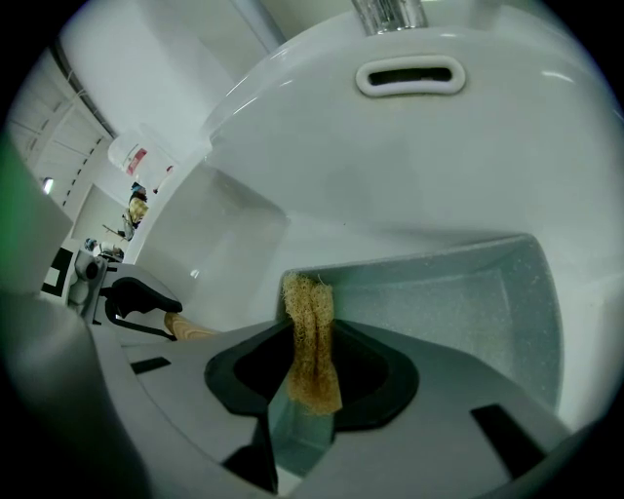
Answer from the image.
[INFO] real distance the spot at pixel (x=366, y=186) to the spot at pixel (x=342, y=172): 2.1 centimetres
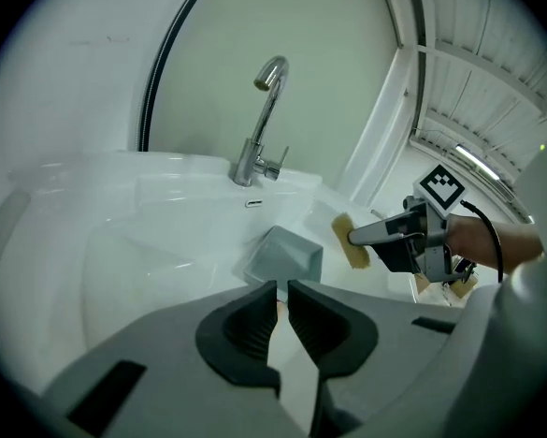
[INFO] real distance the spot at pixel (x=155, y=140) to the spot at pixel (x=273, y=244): 44.9 centimetres
